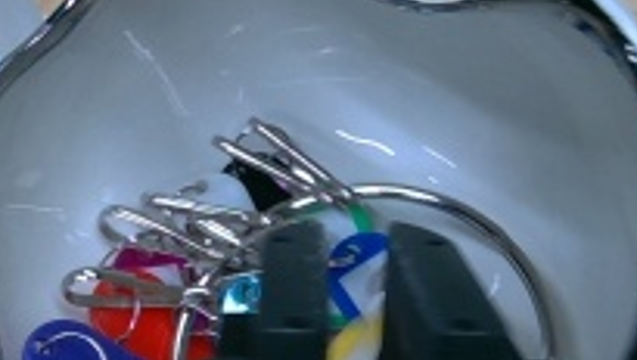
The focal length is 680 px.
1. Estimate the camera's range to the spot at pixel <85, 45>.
15cm.
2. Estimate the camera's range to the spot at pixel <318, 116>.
17cm.
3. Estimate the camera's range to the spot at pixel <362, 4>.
15cm.
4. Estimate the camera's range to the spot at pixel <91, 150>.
16cm.
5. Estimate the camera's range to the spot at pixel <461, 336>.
8cm.
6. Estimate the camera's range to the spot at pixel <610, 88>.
11cm.
